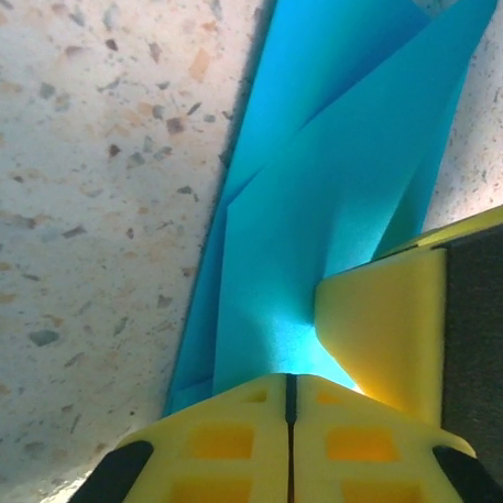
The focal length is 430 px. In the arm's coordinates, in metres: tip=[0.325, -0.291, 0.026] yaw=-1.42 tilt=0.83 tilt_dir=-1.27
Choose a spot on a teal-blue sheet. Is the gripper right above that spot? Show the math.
Teal-blue sheet: pixel (358, 79)
Spot straight below the gripper: (258, 374)
Error right in the picture ~ 0.036 m
Error up in the picture ~ 0.064 m
Picture right, in the arm's axes = (cos(yaw), sin(yaw)) = (cos(-1.42), sin(-1.42)) = (0.150, -0.989)
Picture up, in the arm's axes = (-sin(yaw), cos(yaw)) = (0.989, 0.150)
Move = error right * picture right + error up * picture up = 0.036 * (0.150, -0.989) + 0.064 * (0.989, 0.150) = (0.069, -0.026) m
Goal = tip + move = (0.325, -0.291) + (0.069, -0.026) = (0.394, -0.317) m
Distance to move = sqrt(0.069**2 + (-0.026)**2) = 0.074 m
Lined up (within 0.02 m)? 0.074 >= 0.02, so no
